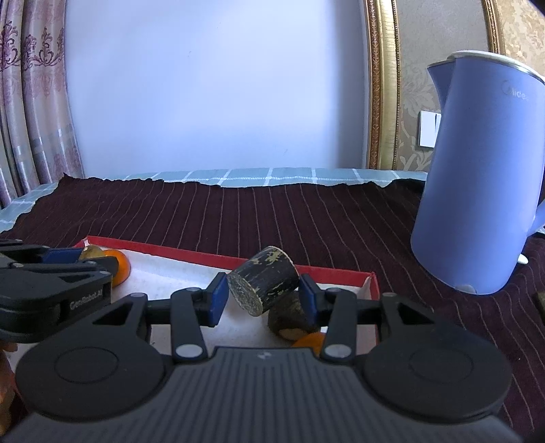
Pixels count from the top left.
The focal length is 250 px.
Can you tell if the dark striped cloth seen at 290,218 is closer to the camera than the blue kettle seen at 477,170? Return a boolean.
false
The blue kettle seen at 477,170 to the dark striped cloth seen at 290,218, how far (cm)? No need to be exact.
Somewhere around 24 centimetres.
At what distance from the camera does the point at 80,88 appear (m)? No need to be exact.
Its depth is about 0.78 metres.
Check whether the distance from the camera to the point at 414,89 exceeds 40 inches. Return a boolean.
false
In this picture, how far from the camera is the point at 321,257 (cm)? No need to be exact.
Estimated at 26 centimetres.
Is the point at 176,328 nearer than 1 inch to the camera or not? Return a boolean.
false
